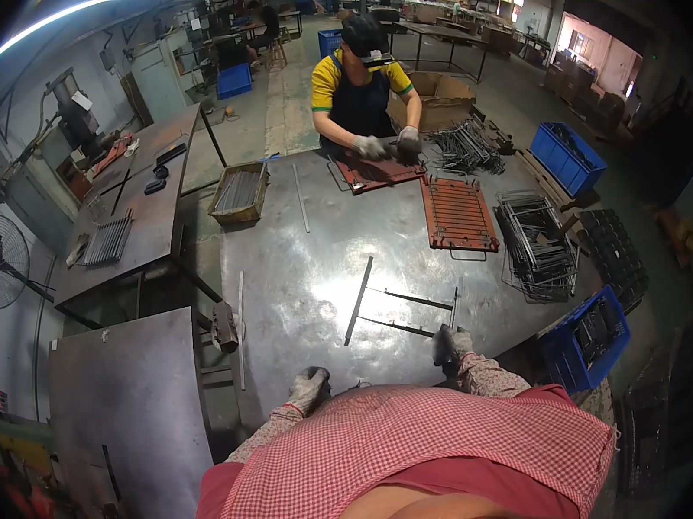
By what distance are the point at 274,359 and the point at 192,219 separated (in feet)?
5.487

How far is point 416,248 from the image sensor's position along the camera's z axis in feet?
2.610

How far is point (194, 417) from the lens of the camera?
0.430m

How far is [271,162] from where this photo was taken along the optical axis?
1.019 m

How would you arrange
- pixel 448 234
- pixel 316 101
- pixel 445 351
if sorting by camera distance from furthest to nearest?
pixel 316 101 > pixel 448 234 > pixel 445 351

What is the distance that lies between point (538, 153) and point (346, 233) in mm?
2244

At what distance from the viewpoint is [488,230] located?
81.7cm

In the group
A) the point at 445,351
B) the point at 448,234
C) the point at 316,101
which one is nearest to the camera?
the point at 445,351

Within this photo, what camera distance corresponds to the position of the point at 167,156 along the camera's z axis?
96.8 cm

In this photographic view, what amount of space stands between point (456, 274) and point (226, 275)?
2.297ft

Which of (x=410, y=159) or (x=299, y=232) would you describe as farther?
(x=410, y=159)

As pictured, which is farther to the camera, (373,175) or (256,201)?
(373,175)

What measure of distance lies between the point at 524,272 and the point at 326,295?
632 mm

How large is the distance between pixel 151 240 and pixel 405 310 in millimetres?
851

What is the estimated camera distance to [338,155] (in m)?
1.009

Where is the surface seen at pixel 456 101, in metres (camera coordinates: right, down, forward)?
(0.796, -1.149, 1.564)

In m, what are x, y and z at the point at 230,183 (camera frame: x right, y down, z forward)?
(-0.431, -0.285, 0.901)

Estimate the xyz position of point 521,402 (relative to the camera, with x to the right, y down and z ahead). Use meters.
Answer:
(0.186, 0.150, 0.207)

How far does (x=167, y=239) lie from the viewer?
732mm

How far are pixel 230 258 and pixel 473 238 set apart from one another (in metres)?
0.784

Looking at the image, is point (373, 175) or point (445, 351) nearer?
point (445, 351)

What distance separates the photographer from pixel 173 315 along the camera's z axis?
1.816ft

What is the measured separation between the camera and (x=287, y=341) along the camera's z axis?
2.161 feet
